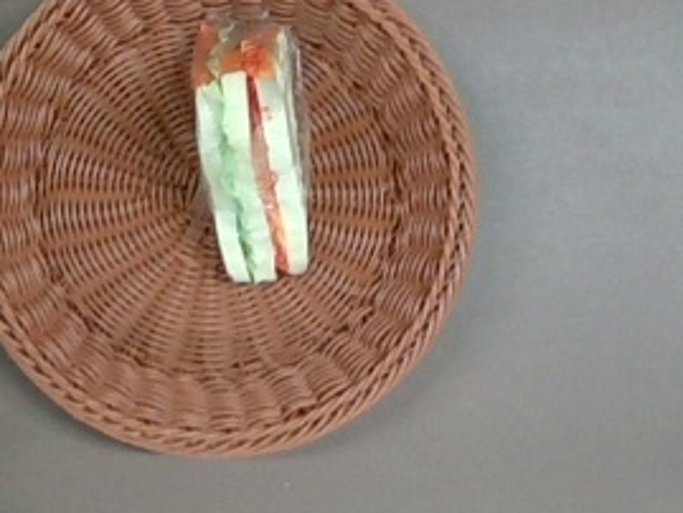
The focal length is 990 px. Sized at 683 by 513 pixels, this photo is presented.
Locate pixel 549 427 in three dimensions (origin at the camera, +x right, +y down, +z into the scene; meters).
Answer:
(0.128, 0.108, 0.631)

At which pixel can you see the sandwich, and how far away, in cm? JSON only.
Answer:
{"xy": [247, 151], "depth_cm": 49.7}

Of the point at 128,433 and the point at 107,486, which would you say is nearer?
the point at 128,433

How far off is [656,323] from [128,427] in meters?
0.332

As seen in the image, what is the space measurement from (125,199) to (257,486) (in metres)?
0.195

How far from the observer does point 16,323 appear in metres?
0.542

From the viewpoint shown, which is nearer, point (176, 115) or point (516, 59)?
point (176, 115)

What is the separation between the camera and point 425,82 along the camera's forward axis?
561 mm

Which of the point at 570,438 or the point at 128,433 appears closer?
the point at 128,433

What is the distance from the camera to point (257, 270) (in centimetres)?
56.4

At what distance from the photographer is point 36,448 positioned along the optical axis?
58.7cm

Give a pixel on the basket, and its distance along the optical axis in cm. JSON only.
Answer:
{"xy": [67, 173], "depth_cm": 57.5}

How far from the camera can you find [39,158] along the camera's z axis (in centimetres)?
56.9

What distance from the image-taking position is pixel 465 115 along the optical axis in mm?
618

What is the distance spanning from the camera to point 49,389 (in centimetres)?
54.2

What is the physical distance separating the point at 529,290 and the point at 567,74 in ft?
0.439

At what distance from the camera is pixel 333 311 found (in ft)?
1.956

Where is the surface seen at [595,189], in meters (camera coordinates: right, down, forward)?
(0.154, -0.041, 0.630)

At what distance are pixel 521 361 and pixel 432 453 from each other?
7.9 cm
